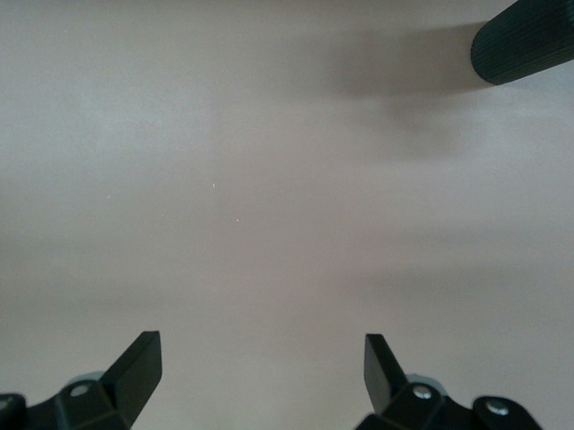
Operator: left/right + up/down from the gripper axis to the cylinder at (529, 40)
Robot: right 282 mm and up 229 mm
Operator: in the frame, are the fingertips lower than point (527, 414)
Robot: no
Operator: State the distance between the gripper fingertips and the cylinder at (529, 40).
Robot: 439 mm
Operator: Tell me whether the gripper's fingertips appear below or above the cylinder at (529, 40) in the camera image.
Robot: below
